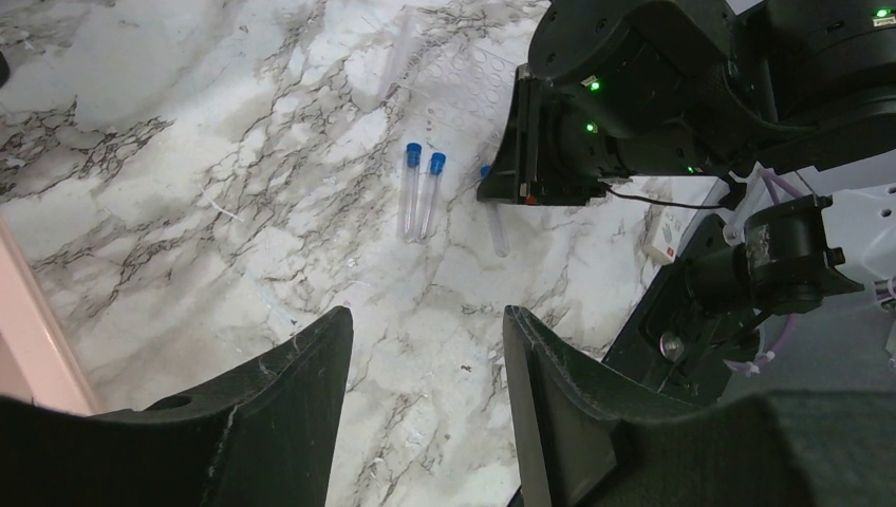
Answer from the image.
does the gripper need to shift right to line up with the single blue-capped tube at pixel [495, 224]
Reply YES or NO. YES.
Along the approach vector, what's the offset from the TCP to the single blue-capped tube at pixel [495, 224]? Approx. 8 inches.
